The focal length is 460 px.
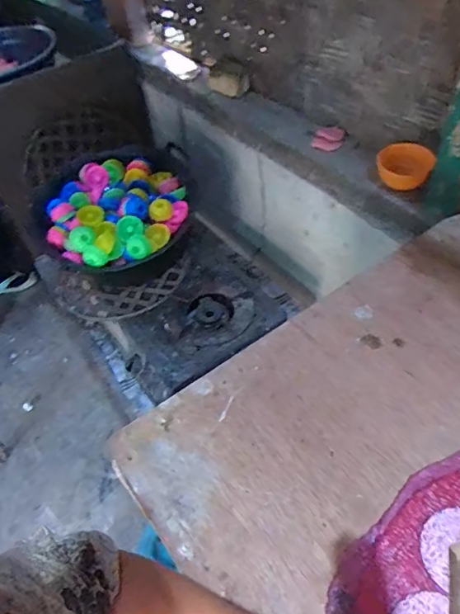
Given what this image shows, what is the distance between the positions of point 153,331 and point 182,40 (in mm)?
1108

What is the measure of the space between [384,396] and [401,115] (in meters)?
0.66

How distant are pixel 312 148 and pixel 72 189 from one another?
643mm

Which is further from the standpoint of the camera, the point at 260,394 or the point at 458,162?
the point at 458,162

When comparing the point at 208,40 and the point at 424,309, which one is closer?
the point at 424,309

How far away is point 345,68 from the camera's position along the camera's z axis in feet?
3.43

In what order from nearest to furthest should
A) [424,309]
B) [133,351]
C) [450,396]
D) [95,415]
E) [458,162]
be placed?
[450,396] → [424,309] → [458,162] → [133,351] → [95,415]

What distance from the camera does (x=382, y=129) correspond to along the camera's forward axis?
1022 millimetres

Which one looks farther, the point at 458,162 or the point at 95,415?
the point at 95,415

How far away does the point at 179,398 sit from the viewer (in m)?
0.59

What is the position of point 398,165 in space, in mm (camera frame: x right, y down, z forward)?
(334, -280, 917)

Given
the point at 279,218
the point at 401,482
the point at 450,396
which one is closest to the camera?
the point at 401,482

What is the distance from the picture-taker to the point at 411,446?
1.735 ft

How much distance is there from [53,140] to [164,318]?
821mm

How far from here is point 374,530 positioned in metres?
0.48

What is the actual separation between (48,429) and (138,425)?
122.4 cm

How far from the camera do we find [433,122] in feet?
3.02

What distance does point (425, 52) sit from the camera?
86.5 centimetres

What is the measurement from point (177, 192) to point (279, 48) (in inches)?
17.86

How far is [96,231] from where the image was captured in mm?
1084

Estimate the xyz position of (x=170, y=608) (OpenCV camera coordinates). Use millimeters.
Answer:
(-45, 225, 346)

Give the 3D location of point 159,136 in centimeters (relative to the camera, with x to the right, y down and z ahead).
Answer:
(-22.3, -53.9, 146.4)

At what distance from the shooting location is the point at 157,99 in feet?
4.84
